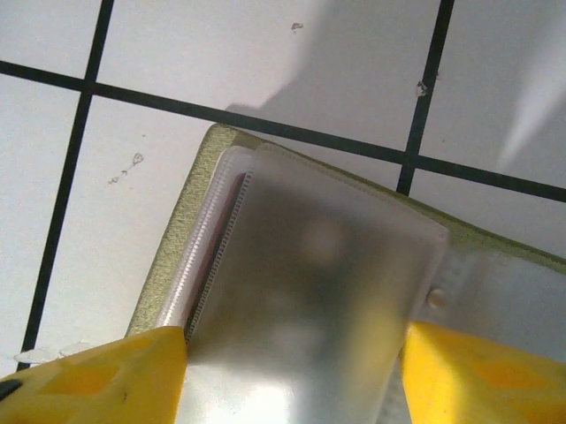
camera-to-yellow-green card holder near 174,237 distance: 10cm
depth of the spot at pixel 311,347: 9cm
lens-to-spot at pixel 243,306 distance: 9cm
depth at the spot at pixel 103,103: 11cm
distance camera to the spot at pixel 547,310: 10cm
